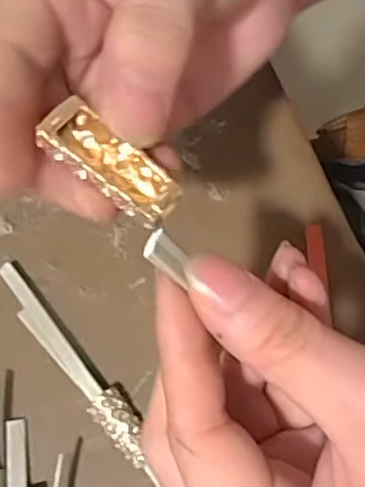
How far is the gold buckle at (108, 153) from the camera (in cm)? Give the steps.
Endpoints: (49, 112), (169, 213)
Real span ≈ 3.8 cm
Apparent span = sqrt((169 - 49)^2 + (213 - 112)^2) = 157 px
Focal length ≈ 610 px
Distance = focal length * real span / apparent span = 610 * 3.8 / 157 = 14.8 cm
